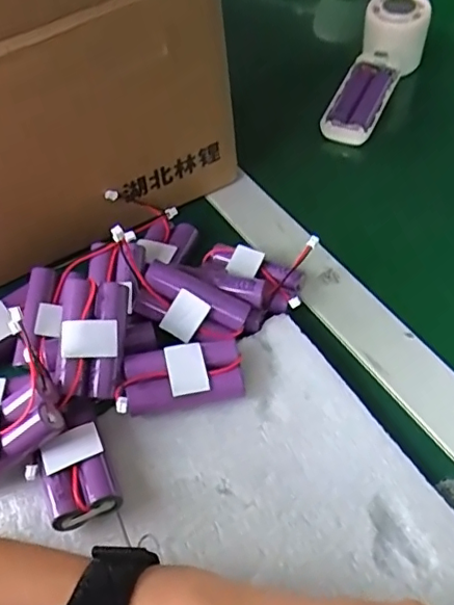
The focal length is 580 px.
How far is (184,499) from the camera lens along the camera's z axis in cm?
29.7

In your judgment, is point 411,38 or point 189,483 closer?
point 189,483

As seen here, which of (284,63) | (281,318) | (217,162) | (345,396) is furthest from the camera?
(284,63)

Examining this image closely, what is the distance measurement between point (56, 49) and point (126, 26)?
44mm

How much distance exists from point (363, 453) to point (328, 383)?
43mm

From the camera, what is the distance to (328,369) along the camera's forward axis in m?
0.332

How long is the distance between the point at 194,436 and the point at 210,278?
9.7 cm

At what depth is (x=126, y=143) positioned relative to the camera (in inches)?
15.60

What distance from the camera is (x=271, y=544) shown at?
0.282 metres

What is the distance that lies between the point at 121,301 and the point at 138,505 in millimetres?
110

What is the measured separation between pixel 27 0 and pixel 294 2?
1.556 ft

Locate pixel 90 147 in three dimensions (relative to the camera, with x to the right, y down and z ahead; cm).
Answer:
(-8.9, -10.1, 38.1)

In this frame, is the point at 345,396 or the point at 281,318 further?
the point at 281,318

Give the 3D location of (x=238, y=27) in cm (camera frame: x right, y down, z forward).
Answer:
(1.4, -34.5, 74.3)

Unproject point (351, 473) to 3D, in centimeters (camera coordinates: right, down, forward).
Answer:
(6.5, 8.9, 30.1)

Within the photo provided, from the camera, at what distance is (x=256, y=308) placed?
359 millimetres

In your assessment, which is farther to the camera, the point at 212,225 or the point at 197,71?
the point at 212,225

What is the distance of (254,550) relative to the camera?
0.921 ft

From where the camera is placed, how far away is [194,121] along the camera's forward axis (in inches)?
16.31

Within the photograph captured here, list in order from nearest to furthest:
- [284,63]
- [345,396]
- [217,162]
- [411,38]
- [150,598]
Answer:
[150,598], [345,396], [217,162], [411,38], [284,63]

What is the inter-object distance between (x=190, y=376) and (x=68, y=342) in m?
0.069

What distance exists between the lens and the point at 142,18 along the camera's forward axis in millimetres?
325

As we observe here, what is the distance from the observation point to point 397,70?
0.522m
